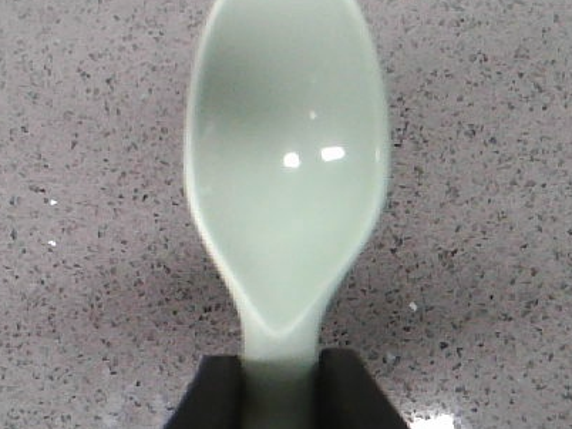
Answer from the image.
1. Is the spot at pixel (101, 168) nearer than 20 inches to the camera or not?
yes
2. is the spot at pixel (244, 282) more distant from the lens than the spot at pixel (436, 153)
no
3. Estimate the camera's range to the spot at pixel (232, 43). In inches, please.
4.5 inches
